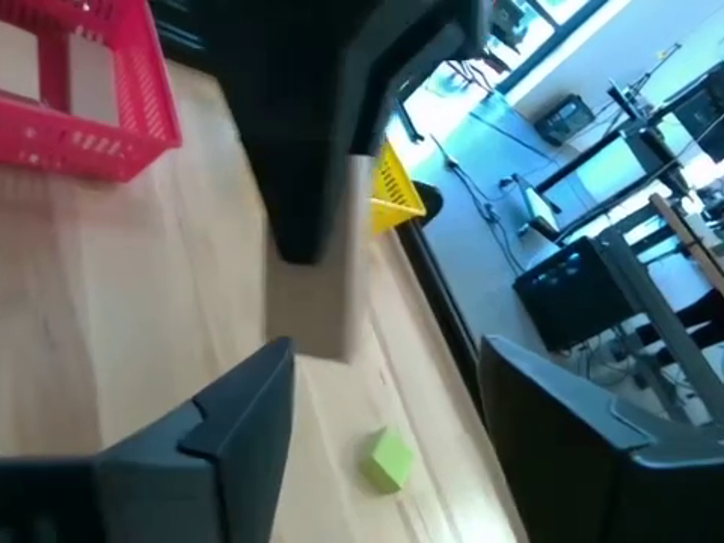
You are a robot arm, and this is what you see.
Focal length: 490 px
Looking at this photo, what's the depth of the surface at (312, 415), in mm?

320 mm.

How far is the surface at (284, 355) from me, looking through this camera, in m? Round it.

0.09 m.

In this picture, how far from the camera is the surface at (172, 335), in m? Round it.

0.28 m.

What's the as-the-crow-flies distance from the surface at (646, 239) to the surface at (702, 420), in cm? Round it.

111 cm.

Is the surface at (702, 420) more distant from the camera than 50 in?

Yes.

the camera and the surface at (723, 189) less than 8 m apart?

Yes.

